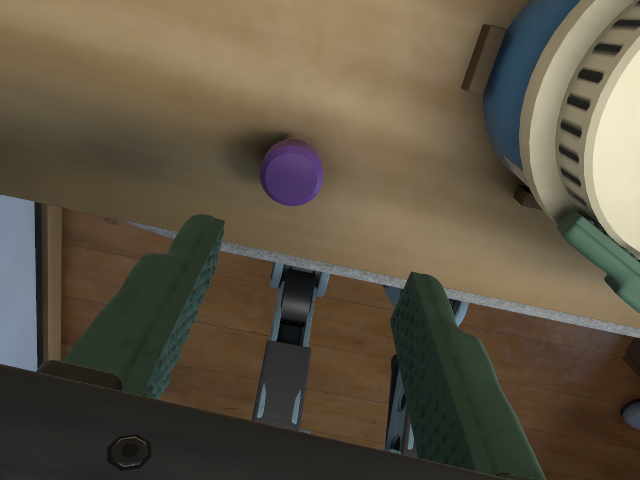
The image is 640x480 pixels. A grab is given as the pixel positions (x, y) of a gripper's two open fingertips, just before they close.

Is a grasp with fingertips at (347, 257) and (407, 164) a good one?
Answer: No

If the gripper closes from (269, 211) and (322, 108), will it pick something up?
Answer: Yes

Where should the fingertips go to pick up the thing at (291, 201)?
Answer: [[244, 152], [343, 172]]

